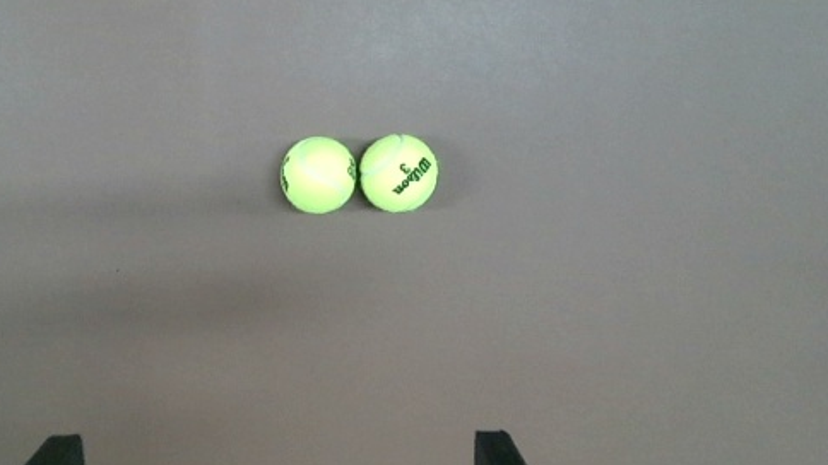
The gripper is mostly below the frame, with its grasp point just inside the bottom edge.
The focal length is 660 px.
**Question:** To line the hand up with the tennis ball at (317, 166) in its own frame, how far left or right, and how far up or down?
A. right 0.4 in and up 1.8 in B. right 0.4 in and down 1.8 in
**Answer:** A. right 0.4 in and up 1.8 in

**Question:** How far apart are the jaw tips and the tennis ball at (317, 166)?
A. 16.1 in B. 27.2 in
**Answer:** A. 16.1 in

